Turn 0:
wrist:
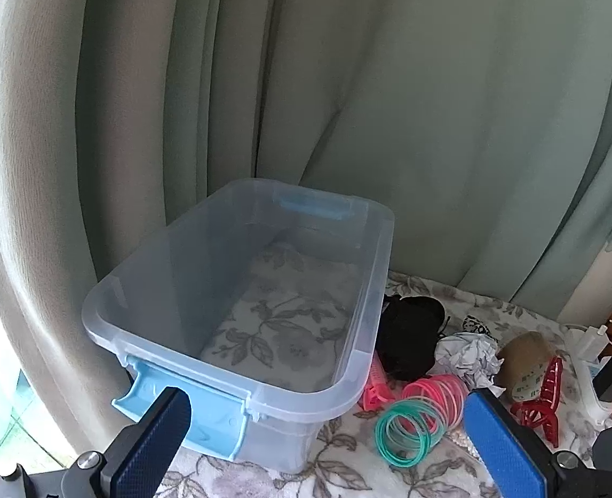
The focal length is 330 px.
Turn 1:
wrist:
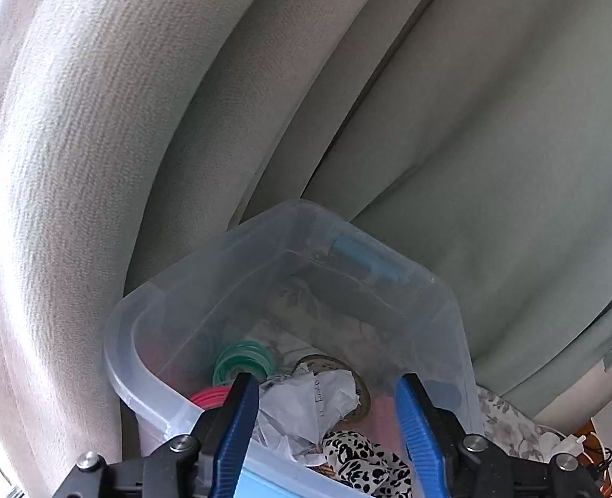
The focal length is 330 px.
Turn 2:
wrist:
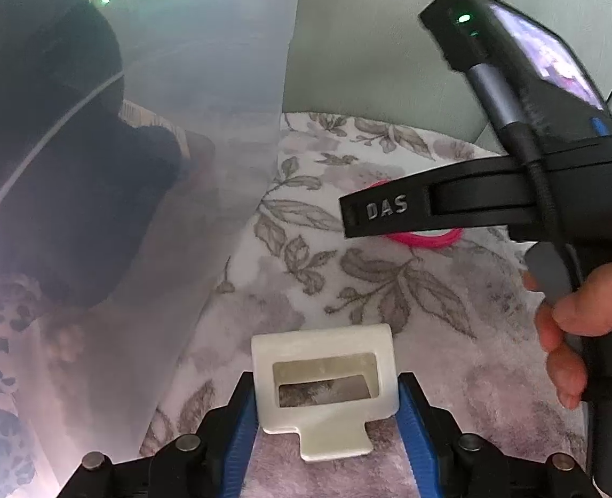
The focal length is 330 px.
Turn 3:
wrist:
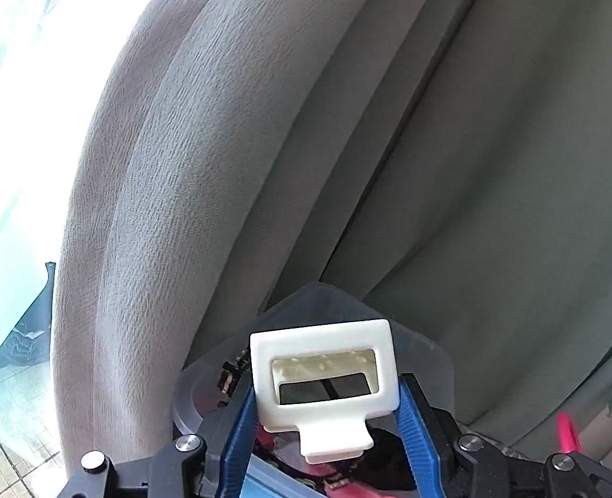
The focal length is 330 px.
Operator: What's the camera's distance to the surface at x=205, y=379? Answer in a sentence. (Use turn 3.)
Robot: The surface at x=205, y=379 lies at roughly 20.6 cm from the camera.
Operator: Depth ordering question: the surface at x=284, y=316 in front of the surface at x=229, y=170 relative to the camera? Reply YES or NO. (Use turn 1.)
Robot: NO
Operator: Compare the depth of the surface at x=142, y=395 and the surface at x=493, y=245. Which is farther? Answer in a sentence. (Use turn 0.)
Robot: Of the surface at x=142, y=395 and the surface at x=493, y=245, the more distant from the viewpoint is the surface at x=493, y=245.
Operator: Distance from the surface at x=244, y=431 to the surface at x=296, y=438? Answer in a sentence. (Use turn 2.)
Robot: The vector from the surface at x=296, y=438 to the surface at x=244, y=431 has a length of 3.9 cm.
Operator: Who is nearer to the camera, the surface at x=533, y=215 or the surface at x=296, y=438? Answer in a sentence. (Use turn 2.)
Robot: Looking at the surface at x=533, y=215 and the surface at x=296, y=438, the camera sits closer to the surface at x=533, y=215.
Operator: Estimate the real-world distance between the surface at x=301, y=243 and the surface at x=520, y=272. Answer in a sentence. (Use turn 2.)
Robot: Measured in 3D, the distance from the surface at x=301, y=243 to the surface at x=520, y=272 is 14.5 cm.
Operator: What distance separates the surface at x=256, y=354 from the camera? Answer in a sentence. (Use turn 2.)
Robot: Along the camera's viewing axis, the surface at x=256, y=354 is 10.6 cm out.
